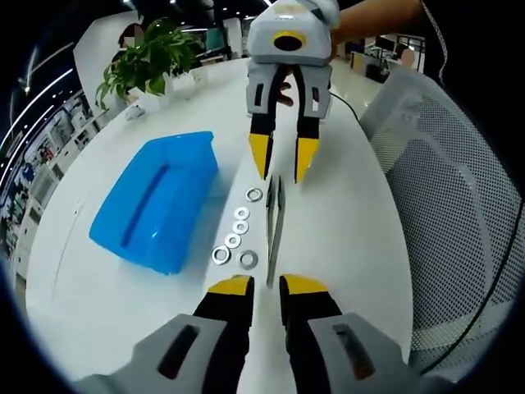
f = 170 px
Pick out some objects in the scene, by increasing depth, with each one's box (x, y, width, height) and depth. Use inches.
- metal washer: [225, 233, 16, 16], 6.4 in
- metal tweezers: [266, 176, 19, 112], 6.4 in
- metal washer: [232, 220, 17, 15], 6.8 in
- metal washer: [234, 207, 16, 14], 7.1 in
- blue plastic tray: [89, 131, 128, 143], 7.2 in
- metal washer: [245, 187, 18, 16], 7.7 in

